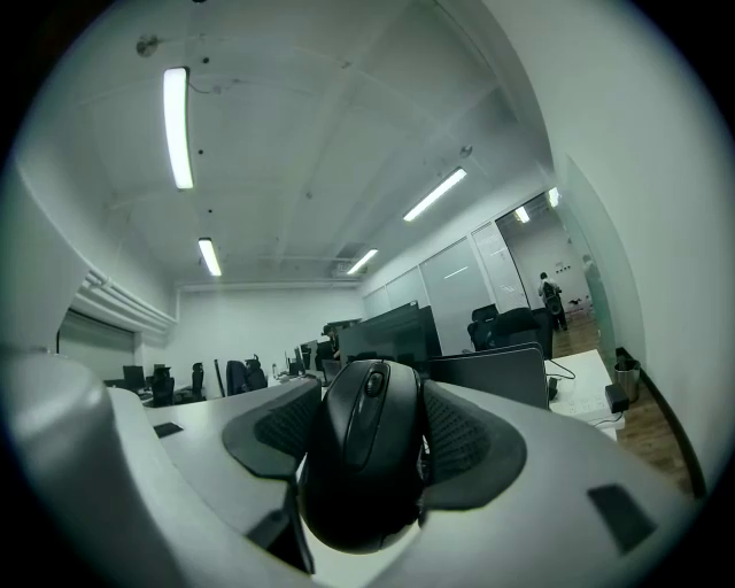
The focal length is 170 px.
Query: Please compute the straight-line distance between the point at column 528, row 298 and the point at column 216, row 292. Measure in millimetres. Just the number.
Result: 7240
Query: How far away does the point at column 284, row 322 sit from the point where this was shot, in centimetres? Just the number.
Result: 480
